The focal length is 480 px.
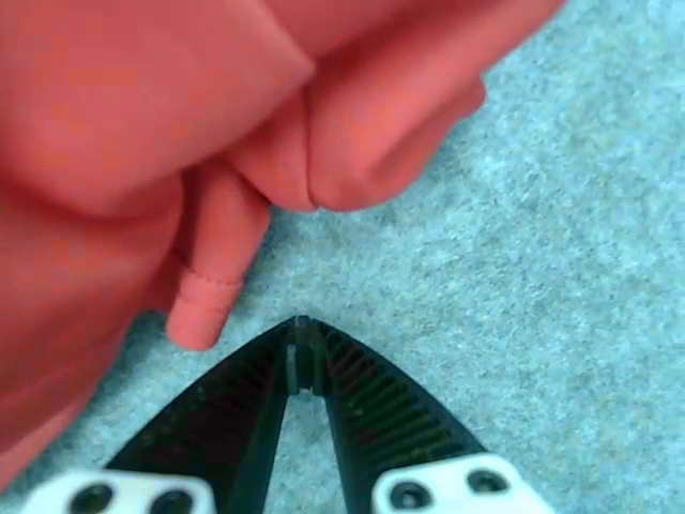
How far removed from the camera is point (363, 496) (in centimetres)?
7.8

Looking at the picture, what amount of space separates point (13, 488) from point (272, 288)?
0.295 feet

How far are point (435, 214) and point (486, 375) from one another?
5.0cm

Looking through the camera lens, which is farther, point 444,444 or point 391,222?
point 391,222

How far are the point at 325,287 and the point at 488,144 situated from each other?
0.193ft

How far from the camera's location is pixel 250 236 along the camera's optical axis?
106 mm

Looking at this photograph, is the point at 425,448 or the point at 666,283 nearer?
the point at 425,448

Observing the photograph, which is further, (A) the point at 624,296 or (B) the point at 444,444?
(A) the point at 624,296

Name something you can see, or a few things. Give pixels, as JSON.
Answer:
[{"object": "red shirt", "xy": [128, 129]}]

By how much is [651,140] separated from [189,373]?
0.14 m

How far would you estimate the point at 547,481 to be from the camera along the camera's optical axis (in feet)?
0.49

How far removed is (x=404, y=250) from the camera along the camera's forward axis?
0.436 ft

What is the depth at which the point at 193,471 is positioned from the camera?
0.263 feet

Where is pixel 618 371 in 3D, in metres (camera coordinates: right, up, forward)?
(0.083, -0.034, 0.146)

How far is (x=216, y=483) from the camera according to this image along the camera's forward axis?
0.08 meters

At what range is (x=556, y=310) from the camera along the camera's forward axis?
141mm

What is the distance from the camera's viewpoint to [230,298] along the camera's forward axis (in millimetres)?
110

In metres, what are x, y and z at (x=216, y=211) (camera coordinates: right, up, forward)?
(-0.026, 0.010, 0.102)
